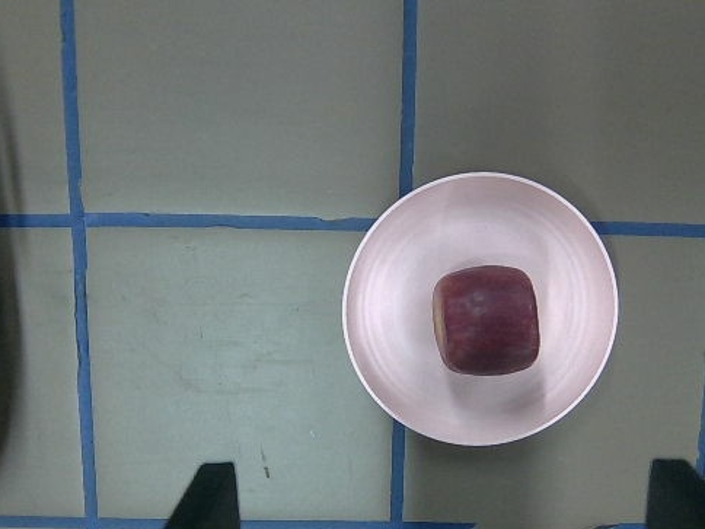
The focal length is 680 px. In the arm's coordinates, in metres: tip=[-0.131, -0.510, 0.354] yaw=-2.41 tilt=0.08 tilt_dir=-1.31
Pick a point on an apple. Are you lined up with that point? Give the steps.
Apple: pixel (485, 314)
Where the gripper would land: (401, 302)
Error right in the picture ≈ 0.050 m
Error up in the picture ≈ 0.001 m
Picture right, in the arm's axes = (cos(yaw), sin(yaw)) = (cos(-2.41), sin(-2.41)) = (-0.744, -0.668)
Picture up, in the arm's axes = (-sin(yaw), cos(yaw)) = (0.668, -0.744)
Move = error right × picture right + error up × picture up = 0.050 × (-0.744, -0.668) + 0.001 × (0.668, -0.744) = (-0.037, -0.034) m
Target = tip + move = (-0.131, -0.510) + (-0.037, -0.034) = (-0.168, -0.544) m
Distance to move = √((-0.037)² + (-0.034)²) = 0.050 m
Lined up (within 0.02 m)? 0.050 ≥ 0.02, so no
